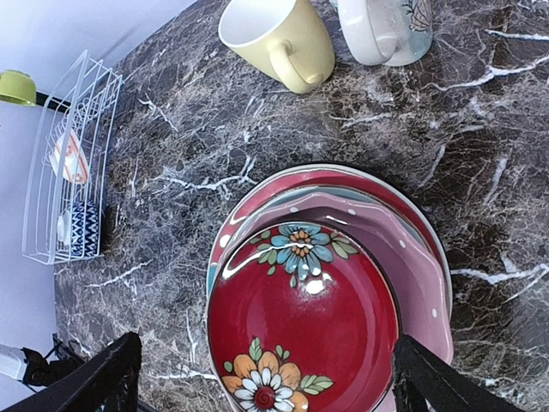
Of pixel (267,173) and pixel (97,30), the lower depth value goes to pixel (267,173).
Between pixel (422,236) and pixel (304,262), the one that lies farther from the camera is pixel (304,262).
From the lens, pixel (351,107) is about twenty-six centimetres away.
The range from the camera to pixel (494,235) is eighteen centimetres.
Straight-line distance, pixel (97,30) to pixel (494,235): seventy-eight centimetres.
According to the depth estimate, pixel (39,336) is sixty-two centimetres from the camera.
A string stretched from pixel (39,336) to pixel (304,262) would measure eighty-eight centimetres.
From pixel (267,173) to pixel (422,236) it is eighteen centimetres.
